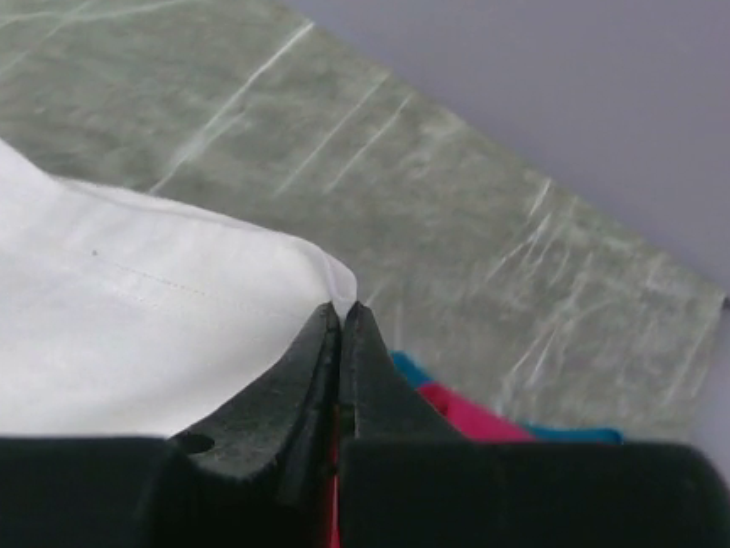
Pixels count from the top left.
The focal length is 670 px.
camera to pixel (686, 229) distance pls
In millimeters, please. 387 mm
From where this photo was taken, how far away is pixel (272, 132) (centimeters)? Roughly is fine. 31 cm
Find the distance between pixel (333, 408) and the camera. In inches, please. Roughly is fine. 4 in
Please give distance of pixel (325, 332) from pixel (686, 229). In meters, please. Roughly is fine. 0.33 m
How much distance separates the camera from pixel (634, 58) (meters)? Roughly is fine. 0.27 m
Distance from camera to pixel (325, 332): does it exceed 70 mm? yes
